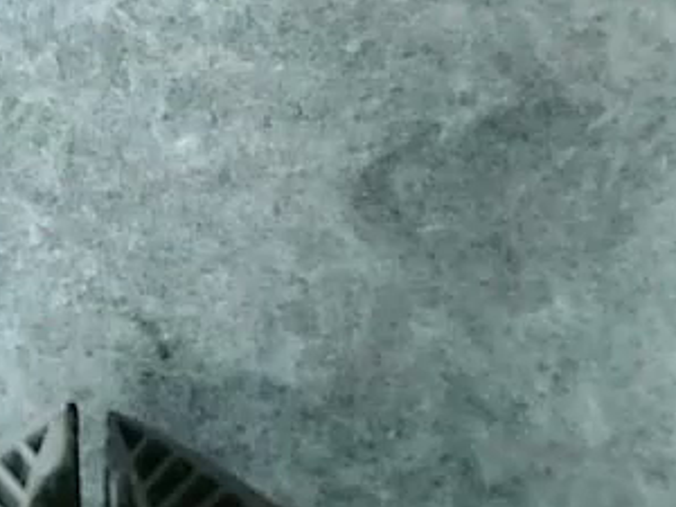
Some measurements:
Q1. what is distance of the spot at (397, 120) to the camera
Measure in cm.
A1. about 17 centimeters

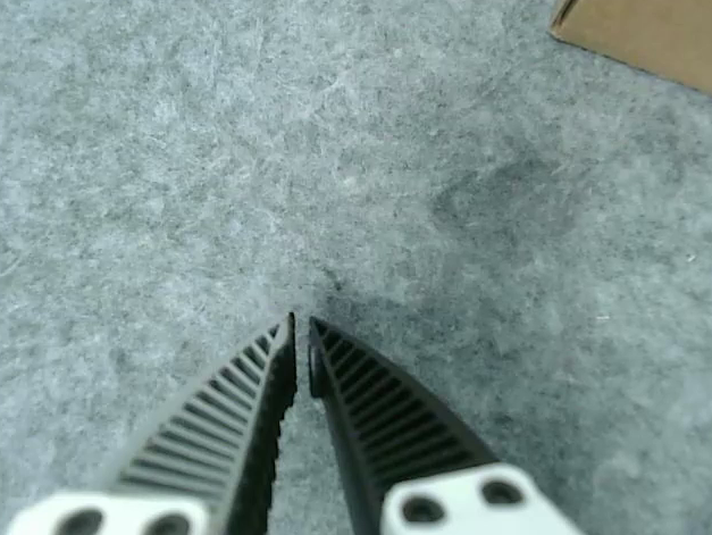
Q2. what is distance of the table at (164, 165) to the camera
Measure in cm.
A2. about 17 centimeters

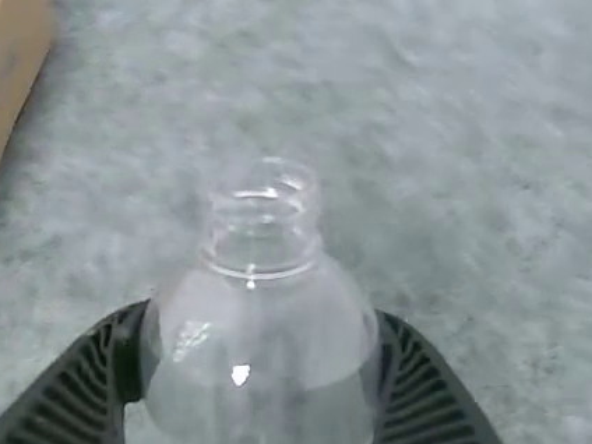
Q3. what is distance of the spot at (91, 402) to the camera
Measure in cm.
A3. about 10 centimeters

